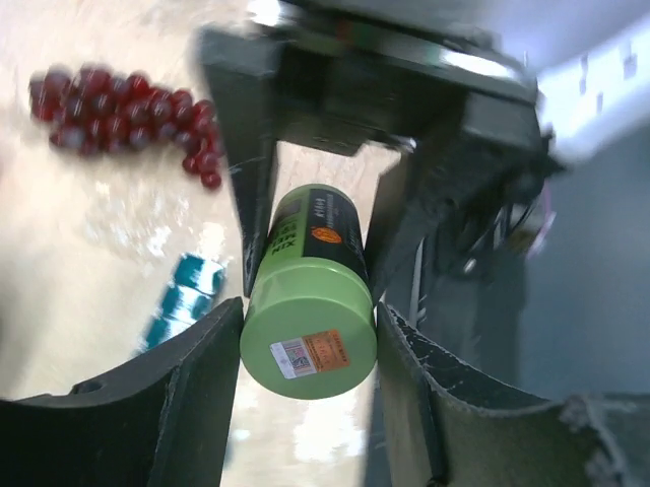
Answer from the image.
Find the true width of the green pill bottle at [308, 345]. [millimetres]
Approximately 43 millimeters

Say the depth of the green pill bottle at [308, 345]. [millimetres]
Approximately 137 millimeters

